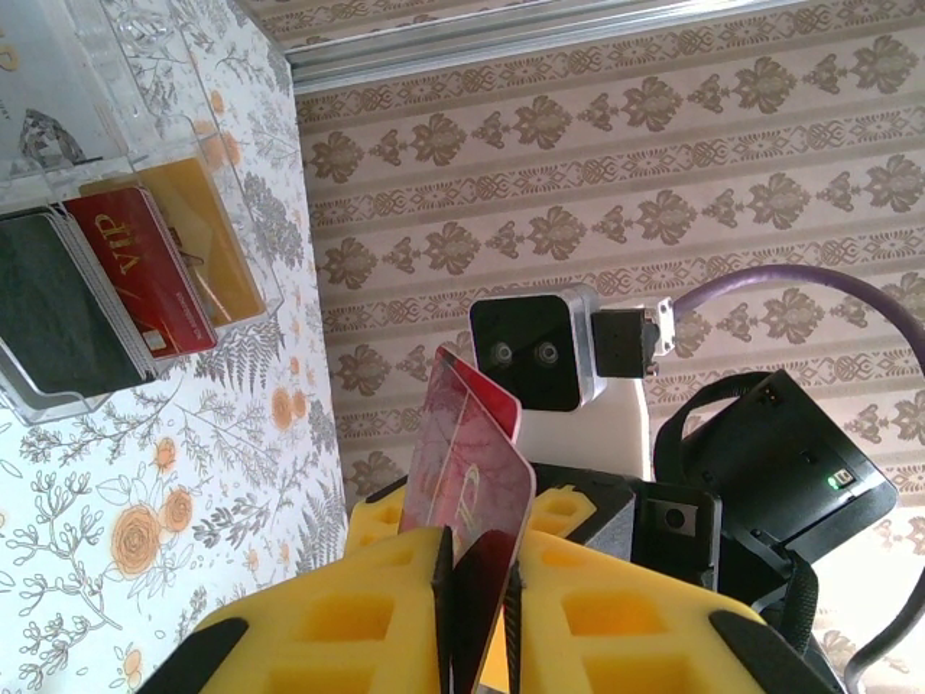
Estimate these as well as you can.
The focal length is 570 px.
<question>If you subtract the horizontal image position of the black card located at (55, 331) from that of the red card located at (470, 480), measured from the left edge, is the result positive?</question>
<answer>yes</answer>
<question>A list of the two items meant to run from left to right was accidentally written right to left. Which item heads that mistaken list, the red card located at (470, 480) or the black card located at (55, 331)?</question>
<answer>the red card</answer>
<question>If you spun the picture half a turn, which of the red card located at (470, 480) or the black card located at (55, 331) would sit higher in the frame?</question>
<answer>the red card</answer>
